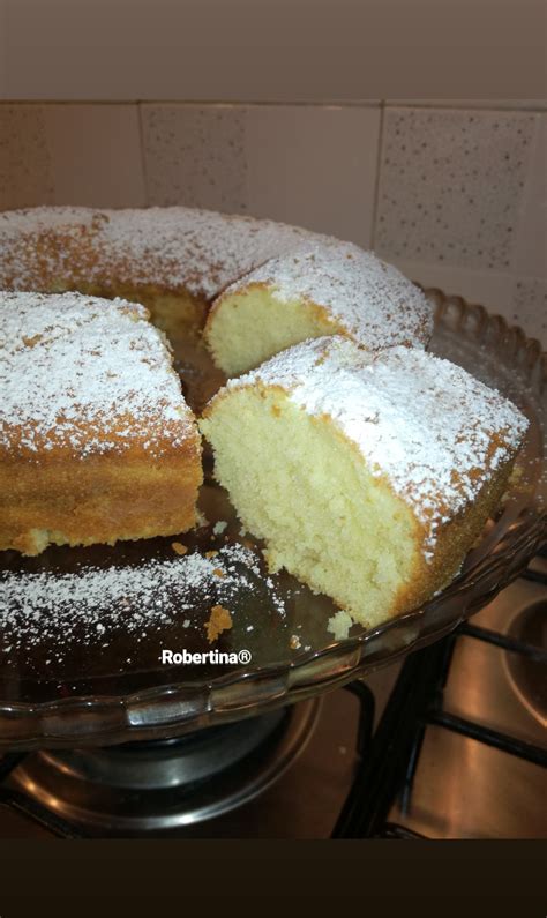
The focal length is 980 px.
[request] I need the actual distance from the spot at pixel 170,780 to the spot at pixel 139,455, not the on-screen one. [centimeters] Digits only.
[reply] 9.6
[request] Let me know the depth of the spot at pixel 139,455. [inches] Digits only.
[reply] 11.9
